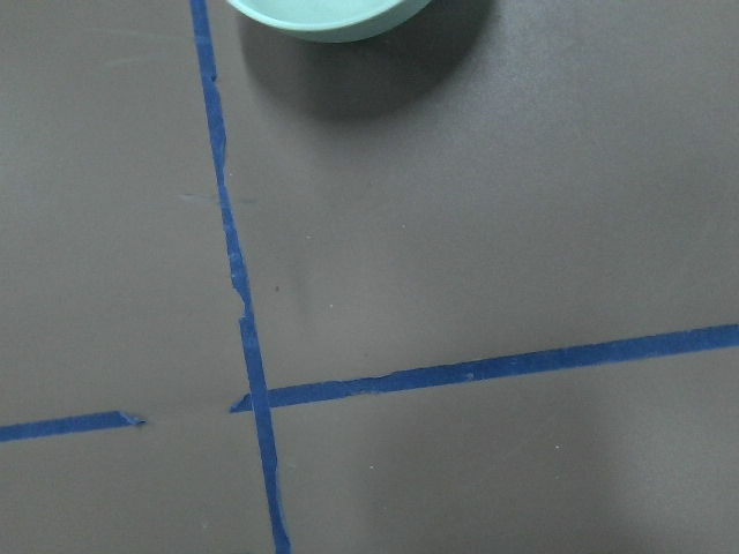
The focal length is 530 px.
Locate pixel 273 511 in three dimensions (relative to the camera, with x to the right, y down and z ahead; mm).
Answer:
(-53, 128, 288)

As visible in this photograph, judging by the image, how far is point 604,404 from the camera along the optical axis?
247 millimetres

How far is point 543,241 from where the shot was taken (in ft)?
0.830

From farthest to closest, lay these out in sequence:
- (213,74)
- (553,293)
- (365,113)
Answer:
(213,74), (365,113), (553,293)

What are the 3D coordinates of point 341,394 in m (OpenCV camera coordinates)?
(-0.016, 0.062, 0.278)

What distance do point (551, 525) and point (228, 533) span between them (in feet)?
0.562

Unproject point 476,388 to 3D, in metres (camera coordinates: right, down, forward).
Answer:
(0.052, 0.055, 0.261)

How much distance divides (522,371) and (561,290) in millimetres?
43

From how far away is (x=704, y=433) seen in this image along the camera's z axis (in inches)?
9.34

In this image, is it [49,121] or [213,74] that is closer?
[213,74]

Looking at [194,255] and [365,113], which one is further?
[194,255]

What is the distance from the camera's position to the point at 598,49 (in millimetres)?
246

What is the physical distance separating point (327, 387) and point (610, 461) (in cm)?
14.0

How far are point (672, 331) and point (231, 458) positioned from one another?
0.232 metres

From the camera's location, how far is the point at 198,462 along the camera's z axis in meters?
0.299

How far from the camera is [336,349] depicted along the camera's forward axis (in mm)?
278

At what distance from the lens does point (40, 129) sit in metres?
0.322

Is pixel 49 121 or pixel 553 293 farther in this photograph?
pixel 49 121

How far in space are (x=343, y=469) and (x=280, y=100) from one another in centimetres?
19.7

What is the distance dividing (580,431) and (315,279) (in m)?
0.149

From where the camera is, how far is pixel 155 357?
0.999ft

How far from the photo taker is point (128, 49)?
30.7 centimetres

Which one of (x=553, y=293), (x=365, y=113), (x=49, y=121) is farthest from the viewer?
(x=49, y=121)
